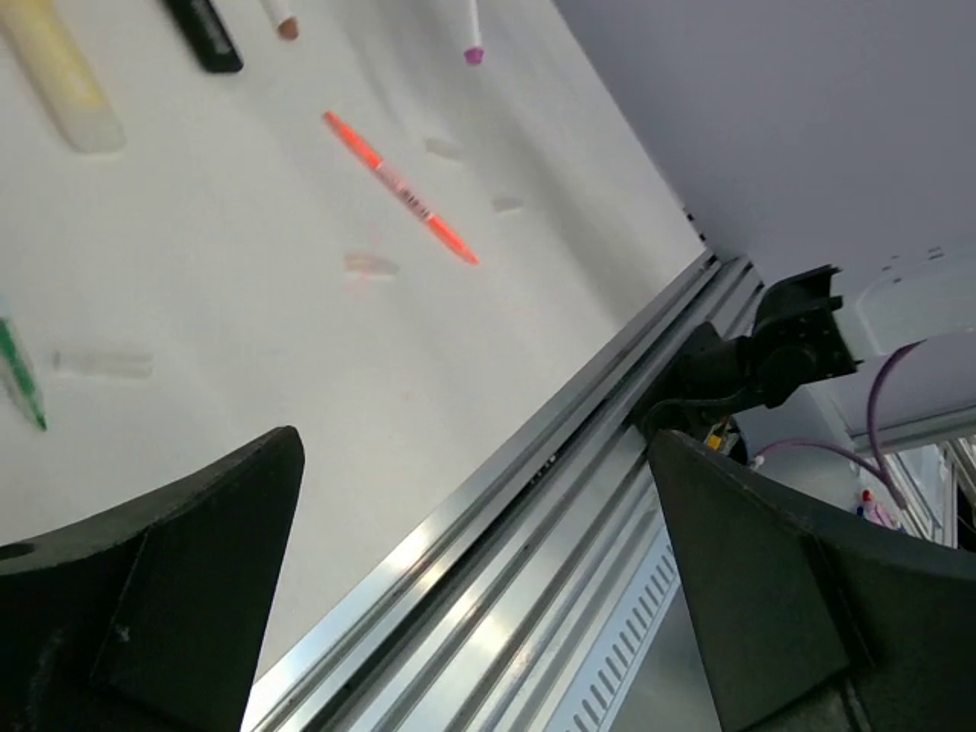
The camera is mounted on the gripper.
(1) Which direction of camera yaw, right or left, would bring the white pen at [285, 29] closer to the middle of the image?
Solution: left
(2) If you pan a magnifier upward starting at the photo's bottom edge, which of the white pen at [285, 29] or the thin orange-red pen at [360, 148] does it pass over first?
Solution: the thin orange-red pen
